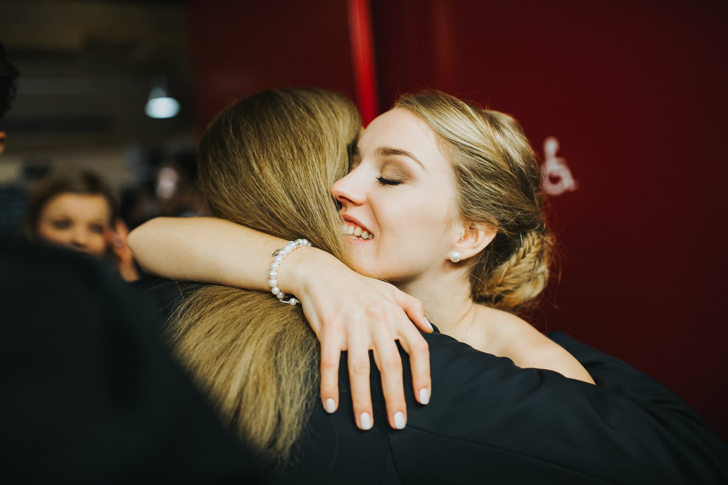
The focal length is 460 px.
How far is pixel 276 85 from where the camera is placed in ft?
8.15

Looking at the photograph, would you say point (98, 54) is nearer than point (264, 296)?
No

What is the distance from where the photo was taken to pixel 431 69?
183cm

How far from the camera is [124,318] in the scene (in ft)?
1.33

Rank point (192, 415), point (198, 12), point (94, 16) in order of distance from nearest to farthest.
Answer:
point (192, 415), point (198, 12), point (94, 16)

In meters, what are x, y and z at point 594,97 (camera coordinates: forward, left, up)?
(1.36, -0.68, 0.43)

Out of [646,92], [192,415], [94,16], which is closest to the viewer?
[192,415]

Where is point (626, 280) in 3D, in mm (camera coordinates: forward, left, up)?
(1393, -789, -114)

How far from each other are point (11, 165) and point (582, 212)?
32.9 feet

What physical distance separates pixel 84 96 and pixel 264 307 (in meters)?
8.92

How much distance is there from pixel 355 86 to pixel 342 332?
1.49 m

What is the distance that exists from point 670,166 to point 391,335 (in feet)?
3.13

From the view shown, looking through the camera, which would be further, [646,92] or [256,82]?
[256,82]

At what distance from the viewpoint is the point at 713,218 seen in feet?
3.92

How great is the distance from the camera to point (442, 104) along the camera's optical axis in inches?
48.7

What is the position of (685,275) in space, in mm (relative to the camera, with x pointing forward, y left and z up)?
(1271, -883, -92)

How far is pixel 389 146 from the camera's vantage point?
1183 millimetres

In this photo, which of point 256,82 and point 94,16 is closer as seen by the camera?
point 256,82

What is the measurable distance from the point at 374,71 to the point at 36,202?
6.08 feet

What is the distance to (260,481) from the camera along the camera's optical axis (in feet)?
2.41

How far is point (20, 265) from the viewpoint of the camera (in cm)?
38

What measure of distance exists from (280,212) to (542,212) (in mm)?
803

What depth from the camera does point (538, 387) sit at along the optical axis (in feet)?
2.64
